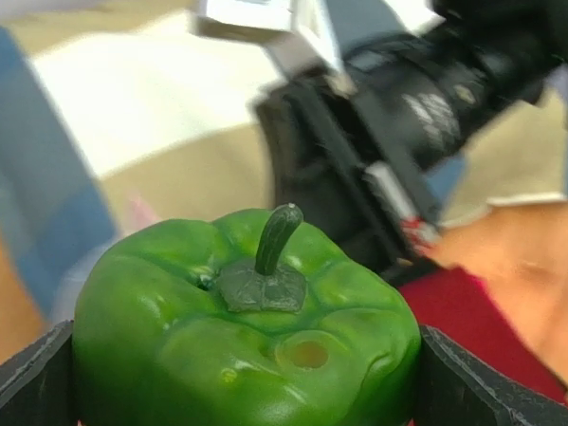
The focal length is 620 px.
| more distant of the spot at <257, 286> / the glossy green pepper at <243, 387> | the spot at <257, 286> |
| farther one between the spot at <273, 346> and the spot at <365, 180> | the spot at <365, 180> |
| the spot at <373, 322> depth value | 0.120 meters |
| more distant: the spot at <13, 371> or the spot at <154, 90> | the spot at <154, 90> |
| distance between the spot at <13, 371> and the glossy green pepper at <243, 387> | 0.042 meters |
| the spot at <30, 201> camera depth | 0.497 meters |
